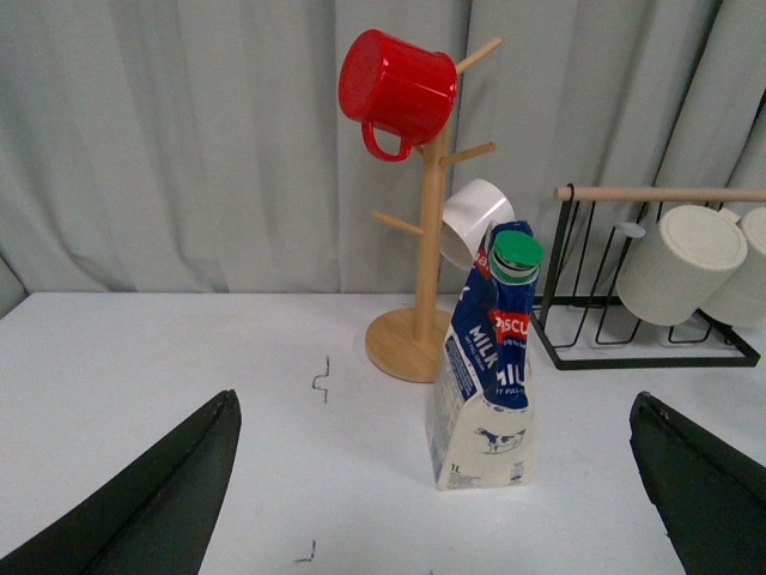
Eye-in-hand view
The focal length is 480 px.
(1) Suppose a pointer is wrongly resting on the cup instead of the wooden mug tree. To fix it, should it slide right or left in the picture?
Solution: left
(2) If you stood behind the camera looking the way it points, which hand would be on the side of the cup: left or right?
Solution: right
(3) If the camera may only move in a straight line, which of the wooden mug tree or the red mug is the shorter trip to bump?
Solution: the red mug
(4) Does the red mug fall short of being as far from the camera as the wooden mug tree?
Solution: yes
